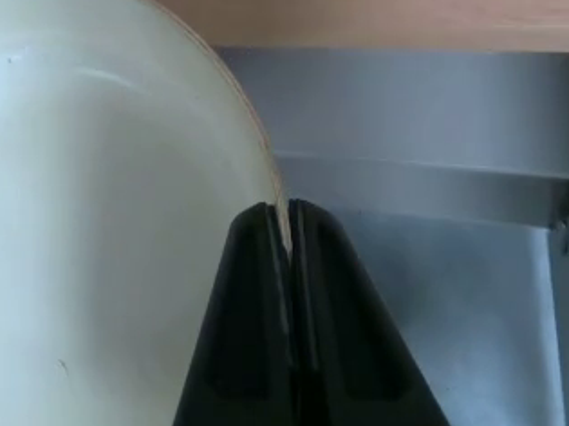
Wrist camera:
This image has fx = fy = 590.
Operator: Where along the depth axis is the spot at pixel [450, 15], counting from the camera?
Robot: It's 20.0 centimetres away.
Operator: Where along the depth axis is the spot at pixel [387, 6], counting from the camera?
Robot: It's 20.4 centimetres away.
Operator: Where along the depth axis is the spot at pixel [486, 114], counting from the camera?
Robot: It's 54.4 centimetres away.
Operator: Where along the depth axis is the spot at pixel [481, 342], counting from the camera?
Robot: It's 93.0 centimetres away.
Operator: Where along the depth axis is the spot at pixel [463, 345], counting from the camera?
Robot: It's 93.3 centimetres away.
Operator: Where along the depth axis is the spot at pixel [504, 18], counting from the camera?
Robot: It's 19.7 centimetres away.
